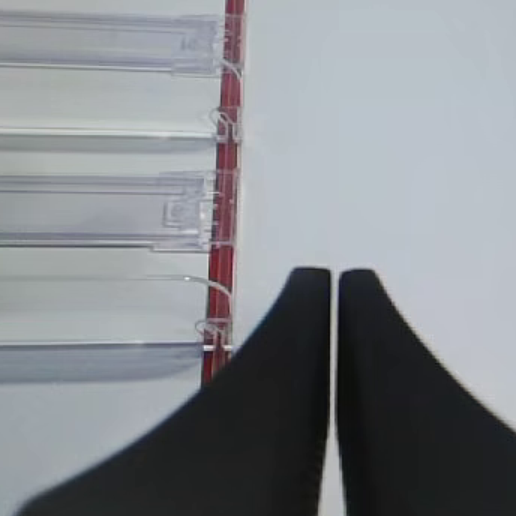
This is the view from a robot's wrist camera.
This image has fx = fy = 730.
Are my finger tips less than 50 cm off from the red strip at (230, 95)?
Yes
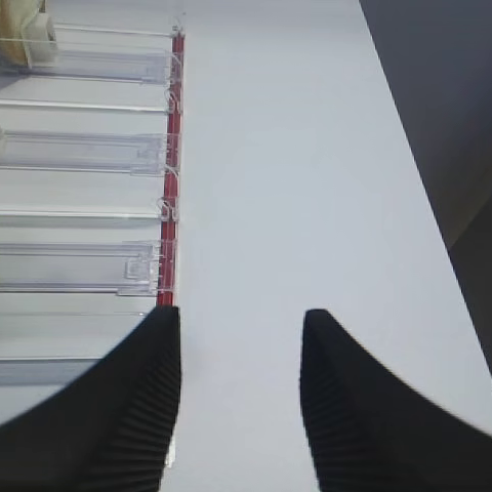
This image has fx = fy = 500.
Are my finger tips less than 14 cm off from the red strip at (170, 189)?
No
